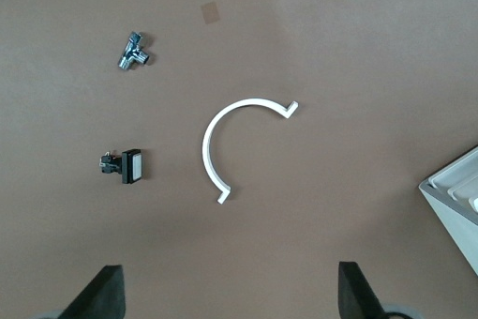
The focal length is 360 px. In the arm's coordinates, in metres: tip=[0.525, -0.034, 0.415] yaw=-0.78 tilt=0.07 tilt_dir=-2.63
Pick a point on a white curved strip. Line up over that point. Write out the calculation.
White curved strip: at (251, 101)
Spot straight below the gripper: (254, 131)
Gap right in the picture ≈ -0.003 m
Gap up in the picture ≈ 0.047 m
Picture right, in the arm's axes = (cos(yaw), sin(yaw)) = (cos(-0.78), sin(-0.78)) = (0.711, -0.703)
Picture up, in the arm's axes = (-sin(yaw), cos(yaw)) = (0.703, 0.711)
Move = gap right * picture right + gap up * picture up = -0.003 * (0.711, -0.703) + 0.047 * (0.703, 0.711) = (0.031, 0.036) m
New position = tip + move = (0.525, -0.034) + (0.031, 0.036) = (0.556, 0.002) m
Length of the move = sqrt(0.031^2 + 0.036^2) = 0.048 m
Lined up before moving (within 0.02 m)? 0.048 >= 0.02, so no
